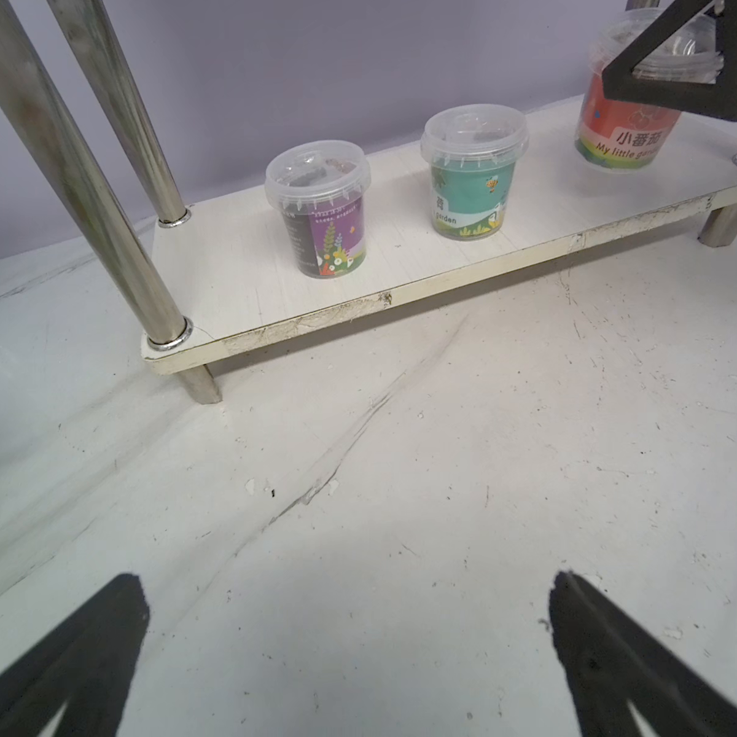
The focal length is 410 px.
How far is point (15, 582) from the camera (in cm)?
25.4
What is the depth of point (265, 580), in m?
0.23
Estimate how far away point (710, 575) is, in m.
0.21
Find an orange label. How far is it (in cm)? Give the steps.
Pixel: (621, 129)
Endpoints: (581, 111), (659, 147)
Size in pixels = √((659 − 581)² + (147 − 111)²) = 86 px
Physical size ≈ 5.3 cm
Distance = focal length × physical size ÷ size in pixels = 410 × 5.3 ÷ 86 = 25.3 cm
